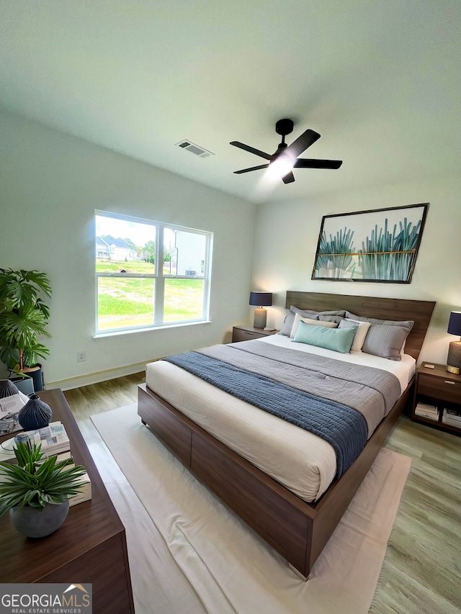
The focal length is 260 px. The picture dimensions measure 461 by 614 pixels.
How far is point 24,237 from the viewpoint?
253 cm

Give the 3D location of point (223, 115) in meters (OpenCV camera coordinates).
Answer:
(-0.06, -1.63, 2.18)

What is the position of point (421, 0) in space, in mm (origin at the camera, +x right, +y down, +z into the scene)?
(903, -1449, 1213)

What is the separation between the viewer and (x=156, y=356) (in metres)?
3.78

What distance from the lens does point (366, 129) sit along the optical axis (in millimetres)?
2188

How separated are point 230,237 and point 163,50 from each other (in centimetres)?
293

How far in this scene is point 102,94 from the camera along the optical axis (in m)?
2.02

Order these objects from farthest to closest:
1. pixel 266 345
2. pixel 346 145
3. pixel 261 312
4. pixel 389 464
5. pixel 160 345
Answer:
1. pixel 261 312
2. pixel 160 345
3. pixel 266 345
4. pixel 346 145
5. pixel 389 464

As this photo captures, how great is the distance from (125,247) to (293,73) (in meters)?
2.56

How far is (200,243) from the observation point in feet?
13.7

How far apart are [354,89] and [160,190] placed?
2475 millimetres

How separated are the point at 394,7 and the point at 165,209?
9.39 feet

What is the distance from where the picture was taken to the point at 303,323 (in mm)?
3395

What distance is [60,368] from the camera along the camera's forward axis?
2896mm

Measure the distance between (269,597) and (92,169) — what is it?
375 cm

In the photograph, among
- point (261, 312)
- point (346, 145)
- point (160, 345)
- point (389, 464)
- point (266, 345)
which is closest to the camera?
point (389, 464)

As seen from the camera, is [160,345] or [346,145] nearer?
[346,145]

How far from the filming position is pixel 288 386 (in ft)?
6.57

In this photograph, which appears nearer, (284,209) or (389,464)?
(389,464)

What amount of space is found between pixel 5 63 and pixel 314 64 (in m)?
2.07

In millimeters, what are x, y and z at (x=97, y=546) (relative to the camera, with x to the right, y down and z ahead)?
(-464, 838, 897)

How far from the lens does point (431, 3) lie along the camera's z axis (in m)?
1.22

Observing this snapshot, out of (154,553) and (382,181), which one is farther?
(382,181)
